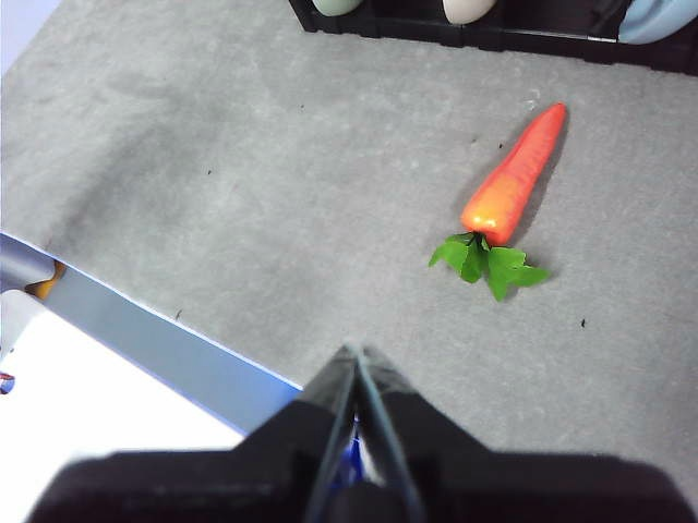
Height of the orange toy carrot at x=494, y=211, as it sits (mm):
46
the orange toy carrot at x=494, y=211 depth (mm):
365
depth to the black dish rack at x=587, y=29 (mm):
420
